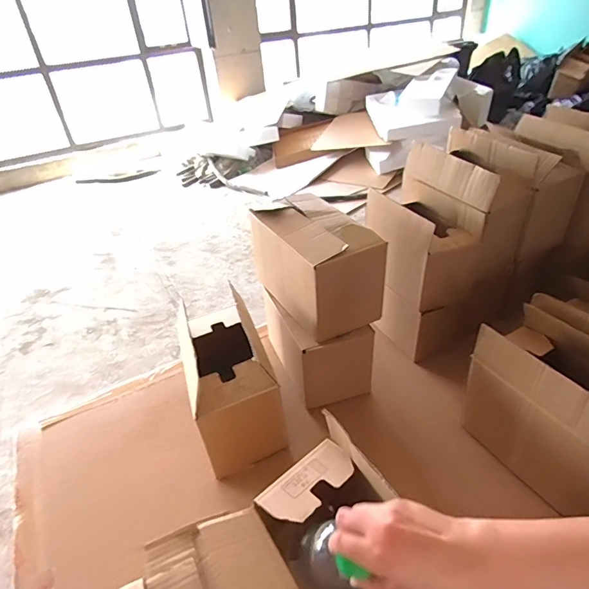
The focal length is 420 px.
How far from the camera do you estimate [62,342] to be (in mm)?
2345

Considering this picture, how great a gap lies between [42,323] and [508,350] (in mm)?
2638

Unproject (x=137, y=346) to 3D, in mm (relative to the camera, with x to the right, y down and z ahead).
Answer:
(-838, 277, 2253)

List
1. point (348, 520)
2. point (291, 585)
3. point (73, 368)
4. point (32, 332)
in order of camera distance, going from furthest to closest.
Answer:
1. point (32, 332)
2. point (73, 368)
3. point (291, 585)
4. point (348, 520)

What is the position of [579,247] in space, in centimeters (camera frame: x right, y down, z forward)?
(62.8, -10.3, 92.7)

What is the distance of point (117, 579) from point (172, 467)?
0.172m

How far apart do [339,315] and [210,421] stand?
0.261 metres

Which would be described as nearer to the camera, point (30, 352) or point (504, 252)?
point (504, 252)

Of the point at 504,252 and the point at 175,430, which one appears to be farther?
the point at 504,252

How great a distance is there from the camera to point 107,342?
226.5 cm

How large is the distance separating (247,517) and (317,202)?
1.711 ft

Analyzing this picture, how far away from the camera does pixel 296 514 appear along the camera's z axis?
1.508 feet

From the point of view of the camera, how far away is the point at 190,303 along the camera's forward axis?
2.568 metres

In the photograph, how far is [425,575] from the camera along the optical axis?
328mm

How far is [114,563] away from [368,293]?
560 mm

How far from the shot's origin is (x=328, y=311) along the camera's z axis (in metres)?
0.678

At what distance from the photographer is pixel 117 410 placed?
0.815 metres

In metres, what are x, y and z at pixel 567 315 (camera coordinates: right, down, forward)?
(0.402, 0.031, 0.621)

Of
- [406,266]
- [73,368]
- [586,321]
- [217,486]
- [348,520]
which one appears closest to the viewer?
[348,520]

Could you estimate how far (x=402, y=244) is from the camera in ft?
2.555

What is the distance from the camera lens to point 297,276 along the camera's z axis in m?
0.682

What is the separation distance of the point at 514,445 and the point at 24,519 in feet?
2.608

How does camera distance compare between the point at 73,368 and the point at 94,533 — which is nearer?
the point at 94,533
